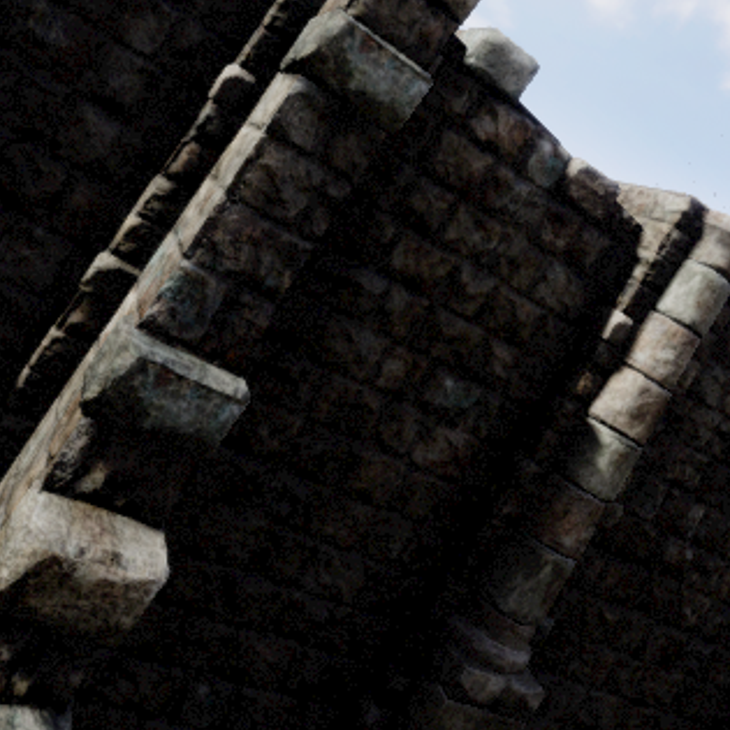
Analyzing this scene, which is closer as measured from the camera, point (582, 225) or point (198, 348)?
point (198, 348)

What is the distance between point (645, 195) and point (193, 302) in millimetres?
5051

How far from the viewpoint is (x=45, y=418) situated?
5.60 meters

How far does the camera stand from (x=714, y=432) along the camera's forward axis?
8.40 meters

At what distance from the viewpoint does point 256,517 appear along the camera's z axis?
6880 millimetres

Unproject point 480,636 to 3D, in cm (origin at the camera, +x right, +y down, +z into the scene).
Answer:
(110, 241, 740)

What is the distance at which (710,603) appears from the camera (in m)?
9.20

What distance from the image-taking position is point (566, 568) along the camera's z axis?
744 cm

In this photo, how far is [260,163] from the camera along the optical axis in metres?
4.68

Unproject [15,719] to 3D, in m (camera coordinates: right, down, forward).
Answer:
(-1.79, 1.77, 4.41)

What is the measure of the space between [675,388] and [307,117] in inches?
196

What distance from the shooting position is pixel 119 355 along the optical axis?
14.5 feet

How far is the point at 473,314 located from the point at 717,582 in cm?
486

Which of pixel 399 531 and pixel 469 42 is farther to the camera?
pixel 399 531

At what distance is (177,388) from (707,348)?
560 centimetres

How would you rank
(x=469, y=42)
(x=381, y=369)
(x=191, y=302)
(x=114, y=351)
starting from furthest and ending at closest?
(x=381, y=369) > (x=469, y=42) > (x=191, y=302) > (x=114, y=351)

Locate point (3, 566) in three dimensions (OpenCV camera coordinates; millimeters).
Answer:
(-1802, 959, 4131)

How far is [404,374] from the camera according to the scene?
6888mm

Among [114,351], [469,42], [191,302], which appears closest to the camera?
[114,351]

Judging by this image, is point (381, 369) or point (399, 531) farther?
point (399, 531)

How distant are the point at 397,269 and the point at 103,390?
2915 mm

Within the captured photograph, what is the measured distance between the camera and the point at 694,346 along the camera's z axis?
283 inches

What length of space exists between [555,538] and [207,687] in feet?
11.0
